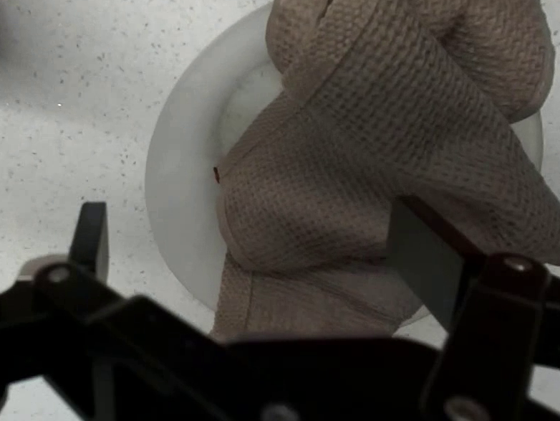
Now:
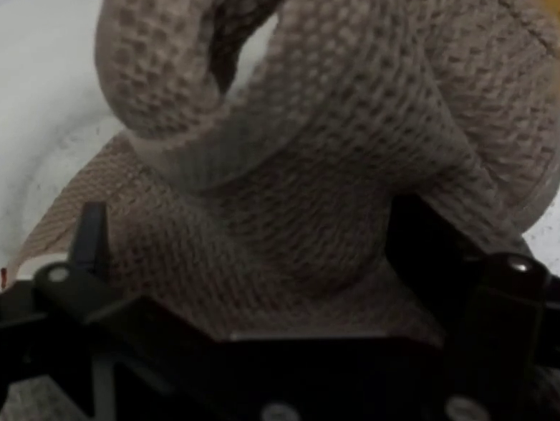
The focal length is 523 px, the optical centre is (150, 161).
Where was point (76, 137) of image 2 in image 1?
[248, 81]
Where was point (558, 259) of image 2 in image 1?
out of view
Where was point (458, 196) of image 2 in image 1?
[494, 89]
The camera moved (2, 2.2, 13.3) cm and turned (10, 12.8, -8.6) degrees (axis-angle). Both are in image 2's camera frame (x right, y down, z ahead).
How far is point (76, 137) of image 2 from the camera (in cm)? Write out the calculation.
In image 1: (248, 81)
Lens distortion: small
With the camera's turn undone = (248, 81) rotated by (-10, -12.8, 8.6) degrees = (134, 180)
Disparity in x = 134 - 76 = 58 px
Pixels from centre = 134 - 150 = -16 px
Depth = (focal length · move right - pixels from centre · move ahead) / disparity = (523 · 2 - (-16) · 13.3) / 58 = (1046 - (-212.8)) / 58 = 1258.8 / 58 = 21.7 cm
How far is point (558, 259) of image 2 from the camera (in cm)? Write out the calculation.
In image 1: out of view, so can't triangulate
Depth by eye ≈ 26.2 cm
